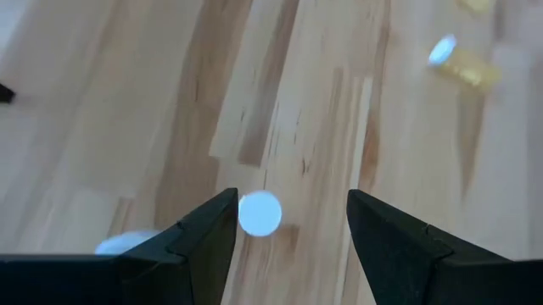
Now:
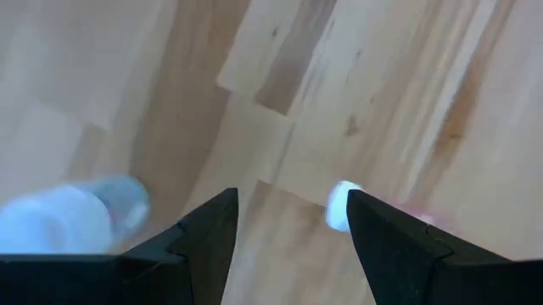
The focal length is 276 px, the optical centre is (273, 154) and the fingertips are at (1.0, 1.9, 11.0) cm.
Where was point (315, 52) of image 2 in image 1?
[271, 123]
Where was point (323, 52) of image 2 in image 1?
[276, 122]
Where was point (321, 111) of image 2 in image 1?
[282, 160]
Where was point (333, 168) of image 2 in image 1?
[297, 200]
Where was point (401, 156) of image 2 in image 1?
[341, 182]
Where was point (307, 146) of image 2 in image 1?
[278, 189]
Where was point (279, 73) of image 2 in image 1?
[250, 139]
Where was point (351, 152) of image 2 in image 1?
[307, 187]
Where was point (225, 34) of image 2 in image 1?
[210, 122]
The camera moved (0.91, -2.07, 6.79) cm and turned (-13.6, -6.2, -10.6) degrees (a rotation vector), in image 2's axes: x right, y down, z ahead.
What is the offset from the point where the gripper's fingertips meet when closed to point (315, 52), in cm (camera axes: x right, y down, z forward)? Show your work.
Same point in image 1: (271, 123)
Lens distortion: small
Corrected for the turn = (271, 123) rotated by (13.6, 6.2, 10.6) degrees = (314, 56)
Disparity in y = 56 - 52 = 4 px, too small to triangulate
Depth ~ 15.6 cm
Right of the camera = (x - centre x) * depth / focal length = (315 - 273) * 15.6 / 276 = 2.4 cm
Down from the camera = (y - centre y) * depth / focal length = (52 - 154) * 15.6 / 276 = -5.8 cm
Offset = (right, down, depth) - fingertips = (2.4, -5.8, 15.6) - (1.0, 1.9, 11.0) = (1.4, -7.7, 4.6) cm
Between the fingers? no
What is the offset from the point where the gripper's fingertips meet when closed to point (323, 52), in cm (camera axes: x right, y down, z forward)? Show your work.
Same point in image 1: (276, 122)
Lens distortion: small
Corrected for the turn = (276, 122) rotated by (13.6, 6.2, 10.6) degrees = (320, 56)
Disparity in y = 56 - 52 = 4 px, too small to triangulate
Depth ~ 15.6 cm
Right of the camera = (x - centre x) * depth / focal length = (323 - 273) * 15.6 / 276 = 2.8 cm
Down from the camera = (y - centre y) * depth / focal length = (52 - 154) * 15.6 / 276 = -5.8 cm
Offset = (right, down, depth) - fingertips = (2.8, -5.8, 15.6) - (1.0, 1.9, 11.0) = (1.8, -7.7, 4.6) cm
Between the fingers? no
